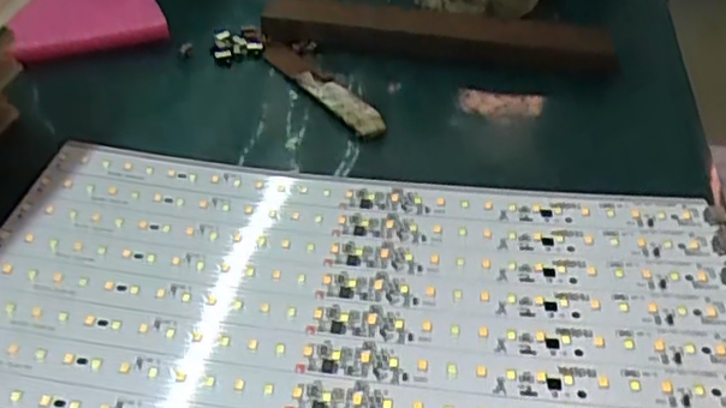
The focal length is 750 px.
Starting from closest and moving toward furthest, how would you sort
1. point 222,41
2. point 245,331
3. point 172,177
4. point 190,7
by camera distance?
point 245,331 → point 172,177 → point 222,41 → point 190,7

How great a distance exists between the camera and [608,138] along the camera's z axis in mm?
444

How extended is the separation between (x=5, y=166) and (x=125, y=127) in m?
0.10

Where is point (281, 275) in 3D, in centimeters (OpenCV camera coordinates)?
(-3.1, 2.7, 28.9)

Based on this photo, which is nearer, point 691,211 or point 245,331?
point 245,331

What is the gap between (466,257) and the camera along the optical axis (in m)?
0.30

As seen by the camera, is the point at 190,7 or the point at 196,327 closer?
the point at 196,327

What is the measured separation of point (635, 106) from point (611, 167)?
1.53 inches

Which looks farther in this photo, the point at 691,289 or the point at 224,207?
the point at 224,207

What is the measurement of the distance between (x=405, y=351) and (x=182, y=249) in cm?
10.1

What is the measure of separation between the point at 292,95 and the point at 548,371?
0.21 meters

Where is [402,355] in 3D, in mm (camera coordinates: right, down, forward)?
(14, 53, 261)

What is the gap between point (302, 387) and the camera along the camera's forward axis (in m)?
0.25

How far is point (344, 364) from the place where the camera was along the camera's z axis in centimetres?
25.8

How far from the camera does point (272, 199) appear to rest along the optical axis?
1.069 feet

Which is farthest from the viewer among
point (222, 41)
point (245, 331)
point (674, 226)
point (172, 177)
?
point (222, 41)

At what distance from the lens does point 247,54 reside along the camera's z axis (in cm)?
43.4

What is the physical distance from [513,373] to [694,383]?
0.190 ft

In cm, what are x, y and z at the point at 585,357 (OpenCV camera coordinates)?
(7.6, 5.2, 25.8)

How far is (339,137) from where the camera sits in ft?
1.22

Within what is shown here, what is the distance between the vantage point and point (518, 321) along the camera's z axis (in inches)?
10.71

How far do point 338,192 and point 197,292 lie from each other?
3.06 inches

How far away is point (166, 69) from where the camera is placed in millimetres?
418
